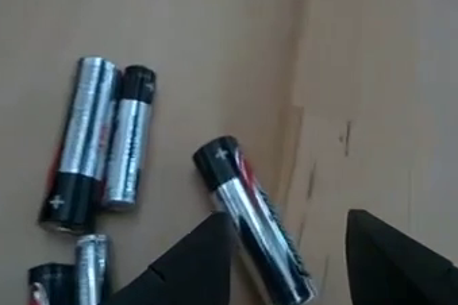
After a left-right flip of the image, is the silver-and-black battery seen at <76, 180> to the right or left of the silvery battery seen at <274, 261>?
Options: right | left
right
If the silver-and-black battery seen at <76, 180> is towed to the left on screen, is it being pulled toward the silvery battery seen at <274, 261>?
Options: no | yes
no
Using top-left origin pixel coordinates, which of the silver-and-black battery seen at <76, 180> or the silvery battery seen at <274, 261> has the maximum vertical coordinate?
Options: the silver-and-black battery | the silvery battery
the silvery battery
